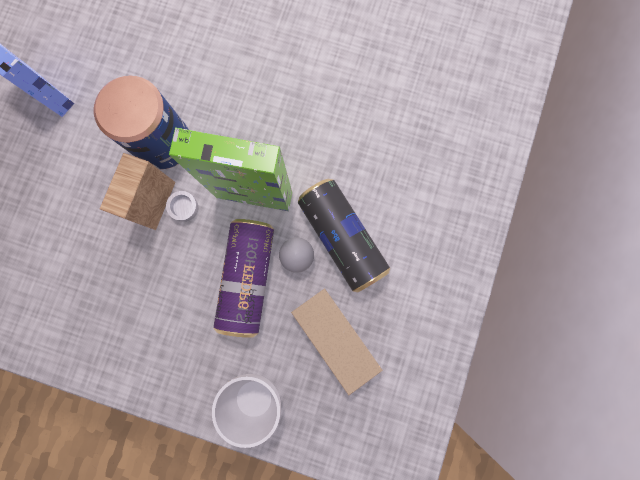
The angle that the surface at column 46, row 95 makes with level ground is 90 degrees.
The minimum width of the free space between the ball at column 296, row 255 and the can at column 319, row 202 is 0.5 inches.
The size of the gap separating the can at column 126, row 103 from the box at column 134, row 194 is 0.3 inches.
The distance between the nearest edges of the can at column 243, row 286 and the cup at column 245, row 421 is 1.6 inches.
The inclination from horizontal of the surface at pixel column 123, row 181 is 0 degrees.
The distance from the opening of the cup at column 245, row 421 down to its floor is 2.3 inches.
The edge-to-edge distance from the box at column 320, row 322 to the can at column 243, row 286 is 1.4 inches.
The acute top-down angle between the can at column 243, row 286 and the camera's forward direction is 8 degrees.
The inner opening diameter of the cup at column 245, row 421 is 2.6 inches.
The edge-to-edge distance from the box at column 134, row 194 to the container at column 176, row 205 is 0.2 inches.
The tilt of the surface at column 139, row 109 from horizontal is 0 degrees.
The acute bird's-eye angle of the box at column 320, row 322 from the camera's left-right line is 55 degrees.
